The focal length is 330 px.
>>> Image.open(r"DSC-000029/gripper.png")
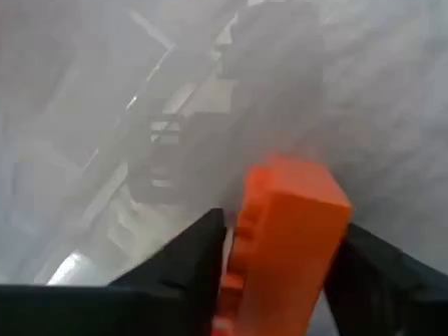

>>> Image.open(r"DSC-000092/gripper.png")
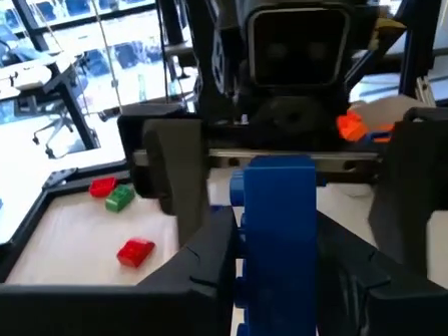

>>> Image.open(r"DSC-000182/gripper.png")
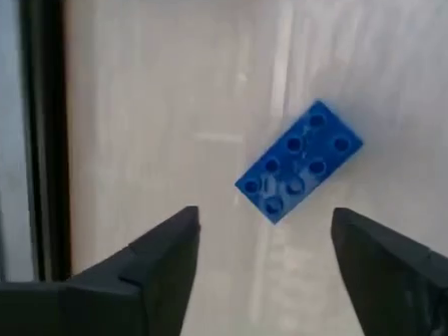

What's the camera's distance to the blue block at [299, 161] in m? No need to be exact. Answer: about 0.17 m
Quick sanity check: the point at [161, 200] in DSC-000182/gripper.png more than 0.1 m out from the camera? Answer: yep
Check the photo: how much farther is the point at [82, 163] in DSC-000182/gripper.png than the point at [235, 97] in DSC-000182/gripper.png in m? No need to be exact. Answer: about 0.05 m
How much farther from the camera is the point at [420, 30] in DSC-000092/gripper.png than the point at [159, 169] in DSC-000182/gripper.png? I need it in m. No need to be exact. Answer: 0.30 m
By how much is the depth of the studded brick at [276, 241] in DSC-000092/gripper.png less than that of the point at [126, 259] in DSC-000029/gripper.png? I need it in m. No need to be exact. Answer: 0.04 m
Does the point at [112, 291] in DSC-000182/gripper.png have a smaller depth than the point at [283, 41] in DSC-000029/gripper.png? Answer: yep
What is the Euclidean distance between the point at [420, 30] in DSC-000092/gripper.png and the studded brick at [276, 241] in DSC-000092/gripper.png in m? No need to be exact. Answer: about 0.59 m
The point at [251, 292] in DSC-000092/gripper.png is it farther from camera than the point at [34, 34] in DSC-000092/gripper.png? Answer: nope
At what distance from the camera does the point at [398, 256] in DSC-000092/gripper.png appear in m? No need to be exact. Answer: about 0.12 m
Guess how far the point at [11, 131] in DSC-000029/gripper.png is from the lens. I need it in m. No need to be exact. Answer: about 0.11 m
